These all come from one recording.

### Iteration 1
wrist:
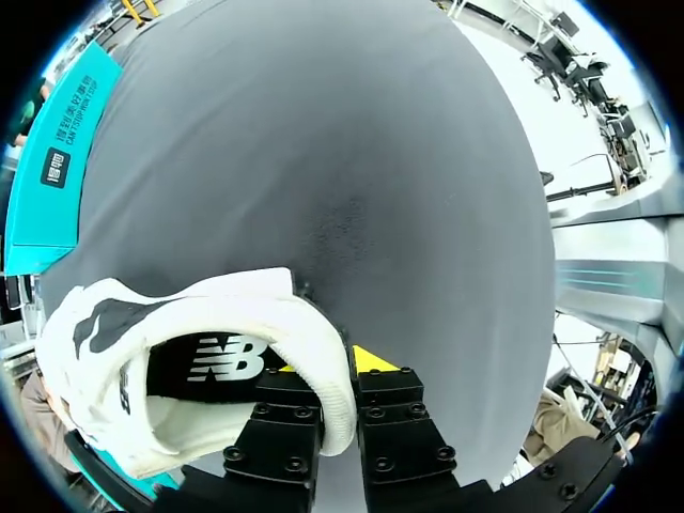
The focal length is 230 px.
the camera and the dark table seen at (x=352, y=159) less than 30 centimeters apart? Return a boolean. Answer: true
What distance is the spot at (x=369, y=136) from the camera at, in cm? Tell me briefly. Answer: About 17.8 centimeters.
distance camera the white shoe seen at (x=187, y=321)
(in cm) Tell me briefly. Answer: I'd estimate 7.5 centimeters.

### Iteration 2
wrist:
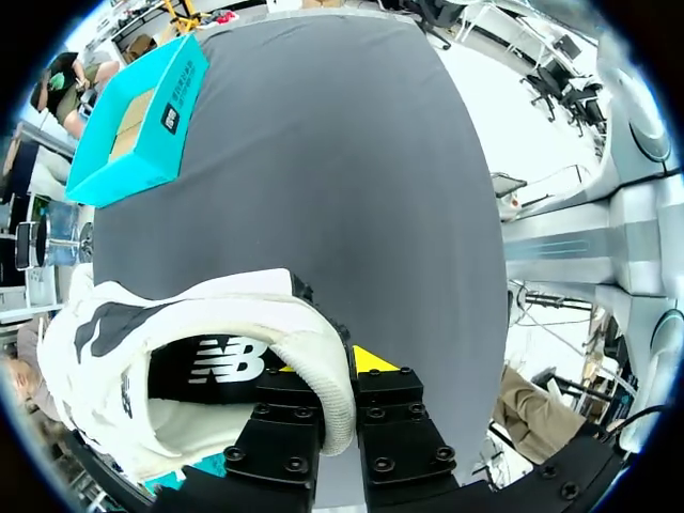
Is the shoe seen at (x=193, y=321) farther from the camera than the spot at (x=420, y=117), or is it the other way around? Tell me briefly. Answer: My answer is the spot at (x=420, y=117).
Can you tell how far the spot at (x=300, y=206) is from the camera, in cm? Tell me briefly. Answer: Roughly 35.8 centimeters.
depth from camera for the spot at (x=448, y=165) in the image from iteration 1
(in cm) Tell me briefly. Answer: 18.5 centimeters or so.

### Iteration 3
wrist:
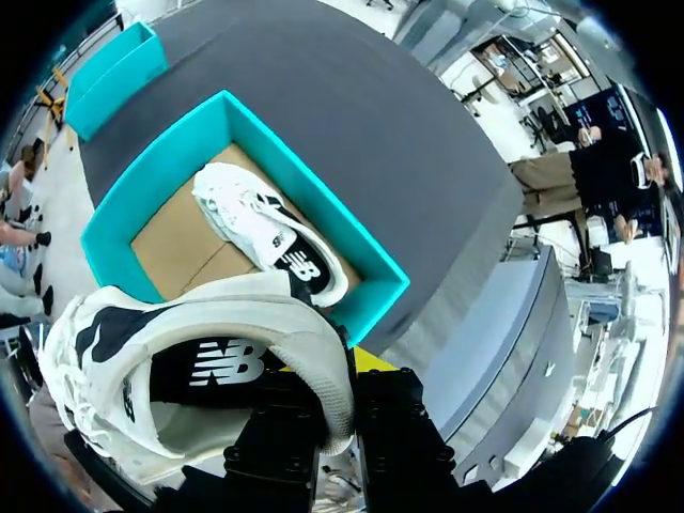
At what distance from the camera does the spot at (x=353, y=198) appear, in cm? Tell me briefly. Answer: Looks like 40.5 centimeters.
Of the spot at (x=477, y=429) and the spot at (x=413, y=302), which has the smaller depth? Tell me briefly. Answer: That's the spot at (x=413, y=302).

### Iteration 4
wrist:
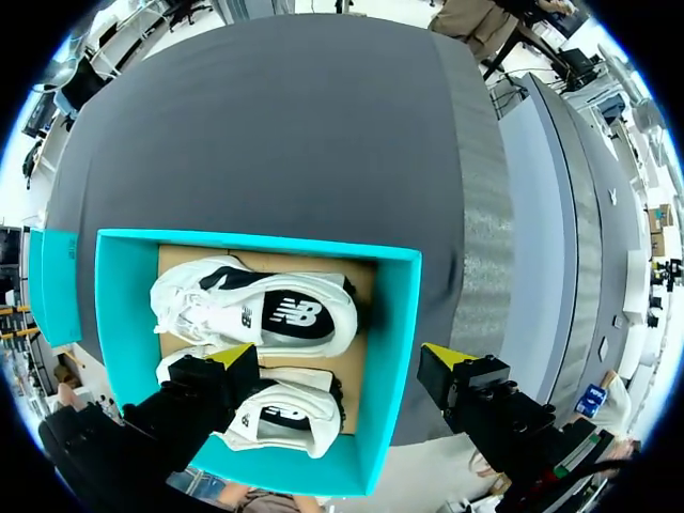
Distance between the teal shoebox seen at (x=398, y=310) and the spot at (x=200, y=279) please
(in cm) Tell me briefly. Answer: ~22.0 centimeters

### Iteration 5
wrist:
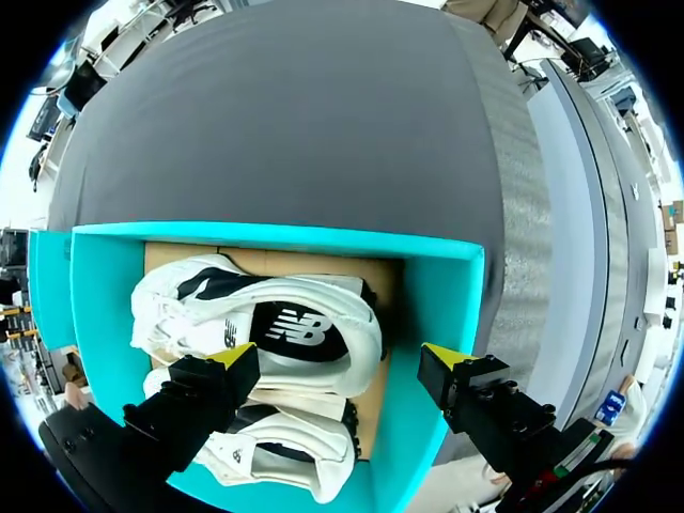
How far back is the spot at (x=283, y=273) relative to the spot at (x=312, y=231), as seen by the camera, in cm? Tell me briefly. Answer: The spot at (x=283, y=273) is farther by 13.3 centimeters.

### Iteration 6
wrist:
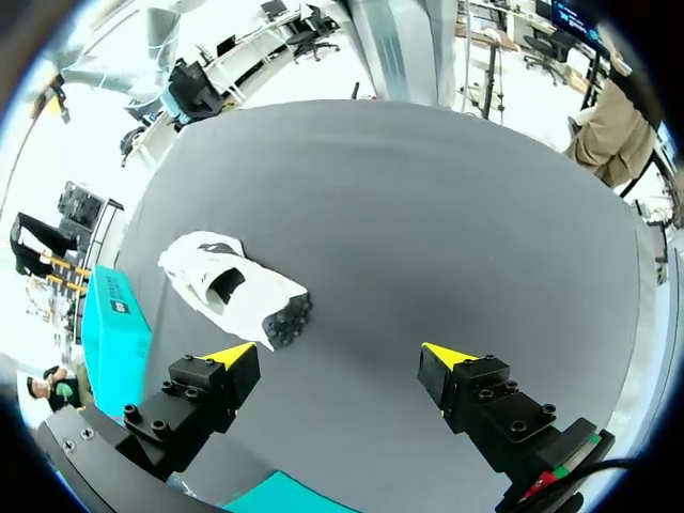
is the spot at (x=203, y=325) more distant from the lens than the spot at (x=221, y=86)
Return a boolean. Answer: false
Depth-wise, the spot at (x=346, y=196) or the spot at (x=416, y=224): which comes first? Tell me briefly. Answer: The spot at (x=416, y=224) is nearer.
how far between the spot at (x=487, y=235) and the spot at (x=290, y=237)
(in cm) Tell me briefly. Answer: Roughly 26.9 centimeters in a straight line.
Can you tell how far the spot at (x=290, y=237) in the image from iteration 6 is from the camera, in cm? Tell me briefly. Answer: Roughly 31.9 centimeters.
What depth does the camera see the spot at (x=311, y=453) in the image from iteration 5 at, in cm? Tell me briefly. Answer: Roughly 14.0 centimeters.
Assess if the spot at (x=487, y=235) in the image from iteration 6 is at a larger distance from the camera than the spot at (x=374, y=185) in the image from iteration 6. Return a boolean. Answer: false
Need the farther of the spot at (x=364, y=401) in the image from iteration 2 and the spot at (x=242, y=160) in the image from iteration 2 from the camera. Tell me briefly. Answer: I'd go with the spot at (x=242, y=160) in the image from iteration 2.
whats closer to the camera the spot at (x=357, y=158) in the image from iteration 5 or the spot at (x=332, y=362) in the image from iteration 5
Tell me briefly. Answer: The spot at (x=332, y=362) in the image from iteration 5.
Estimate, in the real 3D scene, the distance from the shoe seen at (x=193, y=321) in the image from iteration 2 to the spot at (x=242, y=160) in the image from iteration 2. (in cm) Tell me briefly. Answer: Looks like 36.1 centimeters.
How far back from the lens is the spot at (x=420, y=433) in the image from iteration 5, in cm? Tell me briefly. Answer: It's 11.5 centimeters away.
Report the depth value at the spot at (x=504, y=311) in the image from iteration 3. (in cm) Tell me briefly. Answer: That's 68.8 centimeters.
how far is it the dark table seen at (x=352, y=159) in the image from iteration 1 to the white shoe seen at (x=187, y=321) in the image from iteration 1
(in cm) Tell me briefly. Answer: It's about 16.8 centimeters.
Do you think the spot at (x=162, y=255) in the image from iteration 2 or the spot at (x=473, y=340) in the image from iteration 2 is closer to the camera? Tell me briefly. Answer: Closer: the spot at (x=162, y=255) in the image from iteration 2
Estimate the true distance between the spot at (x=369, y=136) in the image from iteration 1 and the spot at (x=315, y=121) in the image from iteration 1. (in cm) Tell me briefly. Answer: My estimate is 5.0 centimeters.
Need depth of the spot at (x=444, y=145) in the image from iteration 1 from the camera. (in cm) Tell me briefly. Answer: It's 18.5 centimeters away.
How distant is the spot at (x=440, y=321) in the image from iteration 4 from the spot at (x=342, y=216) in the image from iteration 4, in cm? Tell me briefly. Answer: They're about 21.2 centimeters apart.
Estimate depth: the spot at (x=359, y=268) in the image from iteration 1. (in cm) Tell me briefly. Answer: Maybe 18.0 centimeters.
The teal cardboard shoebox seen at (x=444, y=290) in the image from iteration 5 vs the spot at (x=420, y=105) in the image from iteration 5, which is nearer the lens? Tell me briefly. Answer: Looks like the teal cardboard shoebox seen at (x=444, y=290) in the image from iteration 5.
